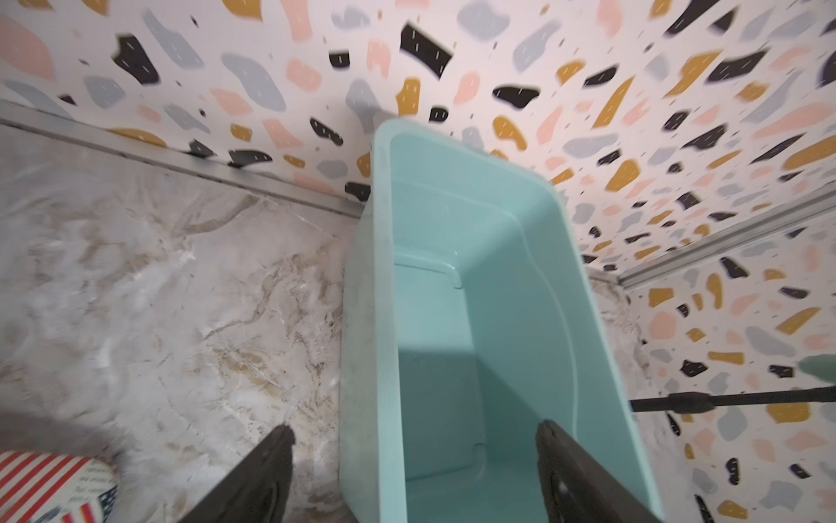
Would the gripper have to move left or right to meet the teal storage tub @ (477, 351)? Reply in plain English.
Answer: Hmm, right.
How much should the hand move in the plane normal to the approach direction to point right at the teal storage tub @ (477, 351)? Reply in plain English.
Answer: Move the gripper 8.8cm to the right and 18.5cm down.
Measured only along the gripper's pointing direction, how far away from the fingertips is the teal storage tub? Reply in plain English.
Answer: Still 25.1cm.
